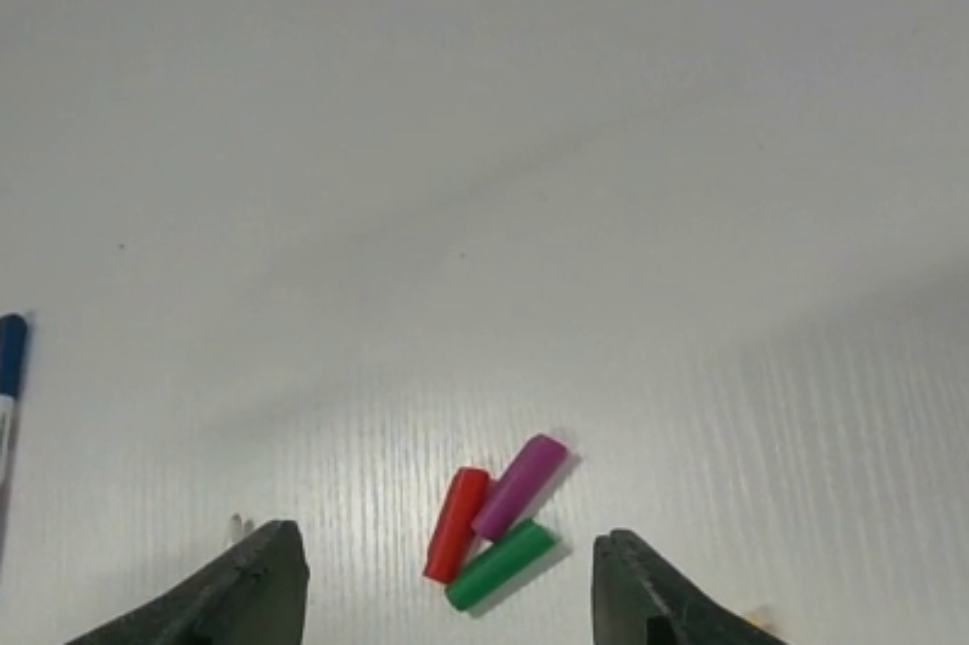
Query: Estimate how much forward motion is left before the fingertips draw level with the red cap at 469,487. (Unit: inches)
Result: About 4.6 in.
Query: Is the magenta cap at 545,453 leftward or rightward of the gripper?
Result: Right.
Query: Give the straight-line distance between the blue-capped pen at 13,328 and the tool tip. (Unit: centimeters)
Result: The fingertips are 39.3 cm from the blue-capped pen at 13,328.
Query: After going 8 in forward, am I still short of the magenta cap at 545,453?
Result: no
